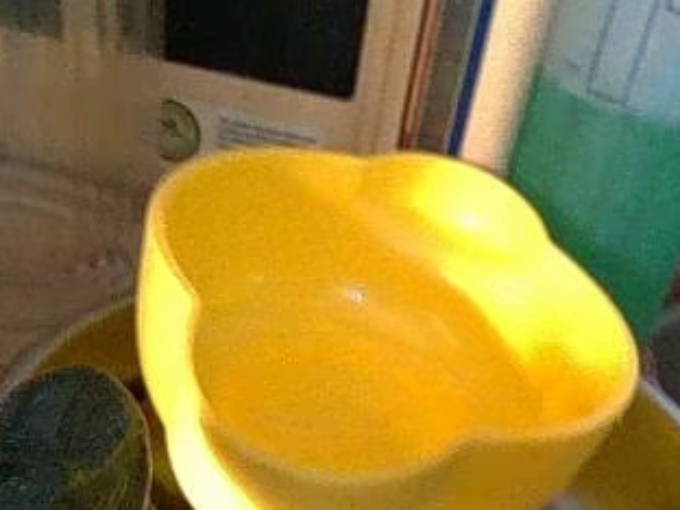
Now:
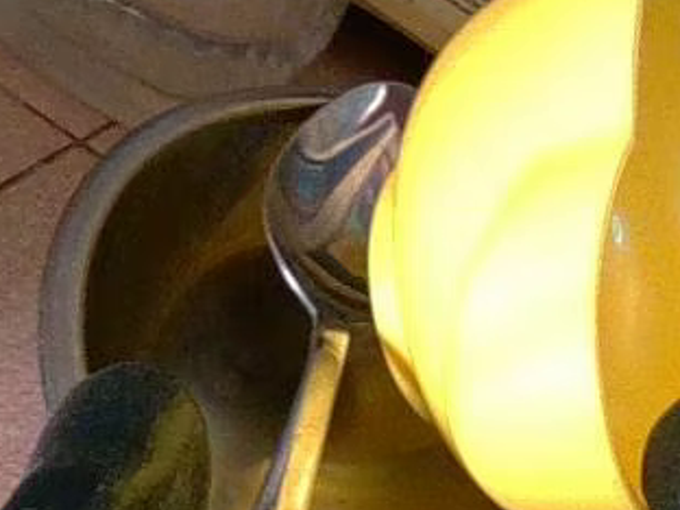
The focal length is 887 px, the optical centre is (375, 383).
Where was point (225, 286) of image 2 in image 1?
hidden
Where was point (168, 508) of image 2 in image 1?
on the gripper
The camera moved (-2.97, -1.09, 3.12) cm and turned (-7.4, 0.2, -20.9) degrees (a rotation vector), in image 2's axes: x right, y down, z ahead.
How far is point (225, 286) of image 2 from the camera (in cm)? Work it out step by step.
In image 1: hidden, so can't triangulate
Depth ≈ 18.0 cm
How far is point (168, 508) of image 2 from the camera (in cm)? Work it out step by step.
In image 1: it moves with the camera, so can't triangulate
Depth ≈ 8.3 cm
